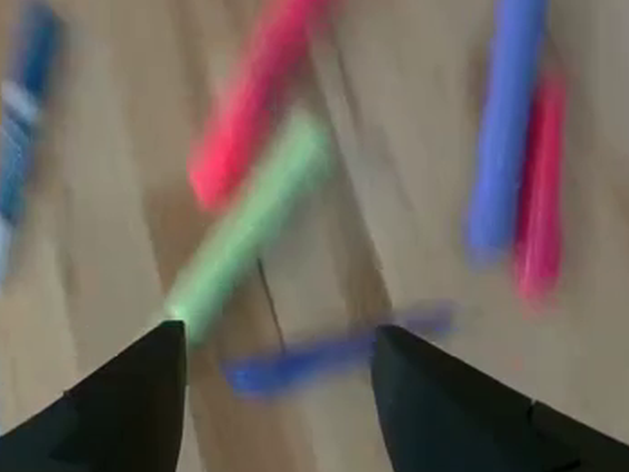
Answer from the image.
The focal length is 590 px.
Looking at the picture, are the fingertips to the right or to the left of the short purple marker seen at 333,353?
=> left
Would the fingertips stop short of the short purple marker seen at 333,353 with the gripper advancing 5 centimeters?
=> yes
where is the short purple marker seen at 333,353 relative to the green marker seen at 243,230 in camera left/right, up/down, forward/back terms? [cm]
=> right 3.5 centimeters, then down 4.7 centimeters, then back 0.3 centimeters
